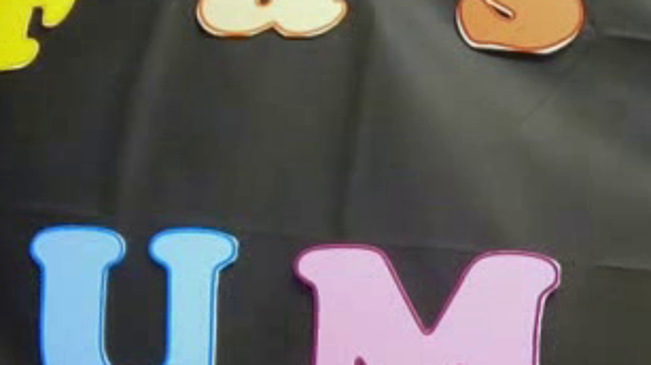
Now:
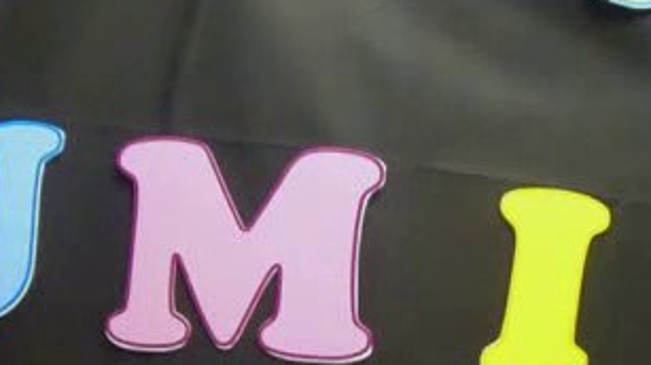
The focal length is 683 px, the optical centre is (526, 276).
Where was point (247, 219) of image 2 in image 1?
[427, 323]
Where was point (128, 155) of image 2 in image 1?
[305, 263]
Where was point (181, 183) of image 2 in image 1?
[360, 289]
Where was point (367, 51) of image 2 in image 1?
[532, 151]
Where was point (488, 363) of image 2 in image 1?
out of view
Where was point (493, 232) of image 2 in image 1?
out of view
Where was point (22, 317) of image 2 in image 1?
out of view
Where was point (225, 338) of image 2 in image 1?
out of view
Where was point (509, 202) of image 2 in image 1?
out of view
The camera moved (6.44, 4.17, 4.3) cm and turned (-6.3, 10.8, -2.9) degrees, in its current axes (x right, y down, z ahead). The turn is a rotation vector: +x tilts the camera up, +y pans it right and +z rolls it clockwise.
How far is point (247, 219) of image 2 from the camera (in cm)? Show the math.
Match in image 1: (427, 323)
Lens distortion: too large to triangulate
Depth ~ 86.7 cm
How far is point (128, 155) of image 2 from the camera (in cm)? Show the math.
Match in image 1: (305, 263)
Lens distortion: too large to triangulate
Depth ~ 81.1 cm
